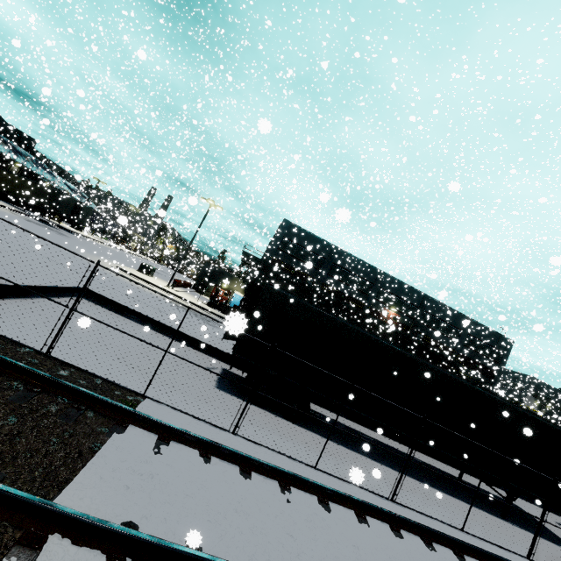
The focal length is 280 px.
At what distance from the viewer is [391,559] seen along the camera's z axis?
14.5ft

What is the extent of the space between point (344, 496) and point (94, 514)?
4.22 metres

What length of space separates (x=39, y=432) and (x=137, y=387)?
2640mm

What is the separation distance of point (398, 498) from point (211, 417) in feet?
15.7

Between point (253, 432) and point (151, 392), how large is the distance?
2.58 metres

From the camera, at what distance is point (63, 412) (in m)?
4.12

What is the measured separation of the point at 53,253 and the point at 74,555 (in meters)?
20.5

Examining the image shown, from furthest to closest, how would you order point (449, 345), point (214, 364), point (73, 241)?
point (449, 345) → point (73, 241) → point (214, 364)

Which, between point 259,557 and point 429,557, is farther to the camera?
point 429,557

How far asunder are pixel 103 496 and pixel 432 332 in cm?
4689

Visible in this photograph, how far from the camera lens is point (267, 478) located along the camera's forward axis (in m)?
4.94

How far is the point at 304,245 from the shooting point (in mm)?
40125

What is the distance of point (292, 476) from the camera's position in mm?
5055

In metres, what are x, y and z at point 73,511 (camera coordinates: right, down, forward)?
(-1.93, 2.15, 2.61)

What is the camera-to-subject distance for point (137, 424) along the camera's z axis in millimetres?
4582

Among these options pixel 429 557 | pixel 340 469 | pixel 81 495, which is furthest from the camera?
pixel 340 469

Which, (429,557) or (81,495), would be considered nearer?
(81,495)

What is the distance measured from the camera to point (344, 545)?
4.22 m

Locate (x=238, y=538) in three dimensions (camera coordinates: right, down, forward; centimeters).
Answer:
(-51, 316, 343)

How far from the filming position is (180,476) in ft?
13.1

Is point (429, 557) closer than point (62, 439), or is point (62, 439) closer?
point (62, 439)

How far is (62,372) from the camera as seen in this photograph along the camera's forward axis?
518 cm

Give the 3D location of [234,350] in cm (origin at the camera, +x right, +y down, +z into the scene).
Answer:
(-166, 251, 1009)
